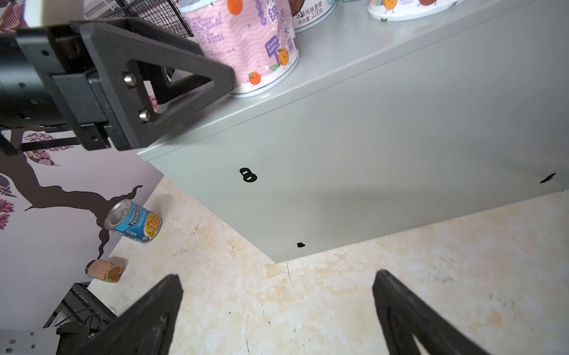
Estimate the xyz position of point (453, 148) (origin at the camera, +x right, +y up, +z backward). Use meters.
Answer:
(0.193, 0.019, -0.216)

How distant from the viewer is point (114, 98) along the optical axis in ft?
0.378

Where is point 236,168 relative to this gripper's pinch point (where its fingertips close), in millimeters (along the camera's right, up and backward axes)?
(-39, 50, -106)

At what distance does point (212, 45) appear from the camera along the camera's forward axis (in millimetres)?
140

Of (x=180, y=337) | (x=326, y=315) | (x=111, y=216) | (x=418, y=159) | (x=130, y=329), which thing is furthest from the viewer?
(x=111, y=216)

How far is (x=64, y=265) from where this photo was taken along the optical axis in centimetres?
59.5

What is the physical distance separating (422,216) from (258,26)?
0.371 meters

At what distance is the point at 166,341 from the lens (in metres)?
0.082

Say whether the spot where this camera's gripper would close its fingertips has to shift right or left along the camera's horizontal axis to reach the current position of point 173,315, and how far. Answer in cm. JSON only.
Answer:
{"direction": "left", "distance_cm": 4.4}

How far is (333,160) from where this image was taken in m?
0.207

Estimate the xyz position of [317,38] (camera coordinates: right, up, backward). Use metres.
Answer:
(0.037, 0.109, -0.179)

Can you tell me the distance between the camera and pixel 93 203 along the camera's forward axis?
0.644 metres

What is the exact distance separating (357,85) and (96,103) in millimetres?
172

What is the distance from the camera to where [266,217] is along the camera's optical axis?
0.278 m

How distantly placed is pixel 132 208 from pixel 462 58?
2.264ft

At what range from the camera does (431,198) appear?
0.296 metres

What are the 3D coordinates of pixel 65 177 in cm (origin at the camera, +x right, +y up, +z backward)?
(-61.6, -2.6, -58.3)

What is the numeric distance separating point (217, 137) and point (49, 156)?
69.2 cm

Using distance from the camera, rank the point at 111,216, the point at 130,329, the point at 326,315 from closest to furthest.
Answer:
1. the point at 130,329
2. the point at 326,315
3. the point at 111,216

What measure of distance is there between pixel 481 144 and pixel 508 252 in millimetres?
225

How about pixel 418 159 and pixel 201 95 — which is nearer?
pixel 201 95

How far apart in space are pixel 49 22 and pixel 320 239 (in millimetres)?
376

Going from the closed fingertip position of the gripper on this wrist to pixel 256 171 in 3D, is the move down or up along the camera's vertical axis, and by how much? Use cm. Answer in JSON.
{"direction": "up", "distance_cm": 4.8}

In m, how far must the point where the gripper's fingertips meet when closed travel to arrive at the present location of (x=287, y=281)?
0.351

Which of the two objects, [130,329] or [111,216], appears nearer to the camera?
[130,329]

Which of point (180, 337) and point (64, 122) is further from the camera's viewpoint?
point (180, 337)

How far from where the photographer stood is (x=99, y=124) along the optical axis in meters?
0.127
